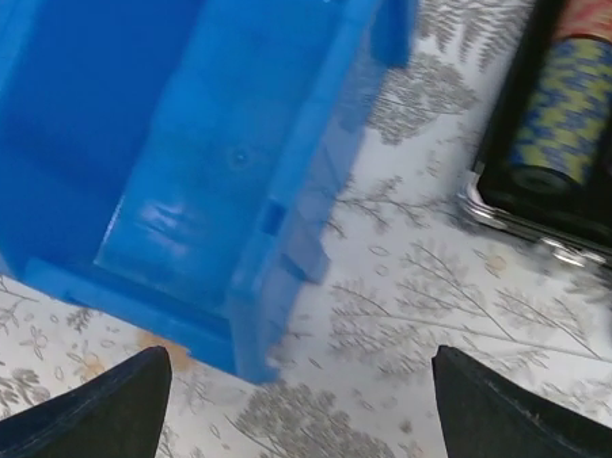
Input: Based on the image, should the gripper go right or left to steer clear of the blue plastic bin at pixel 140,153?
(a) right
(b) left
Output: a
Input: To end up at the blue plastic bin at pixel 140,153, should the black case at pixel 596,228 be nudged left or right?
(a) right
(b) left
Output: b
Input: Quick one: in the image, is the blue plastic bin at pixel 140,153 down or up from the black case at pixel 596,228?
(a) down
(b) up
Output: b
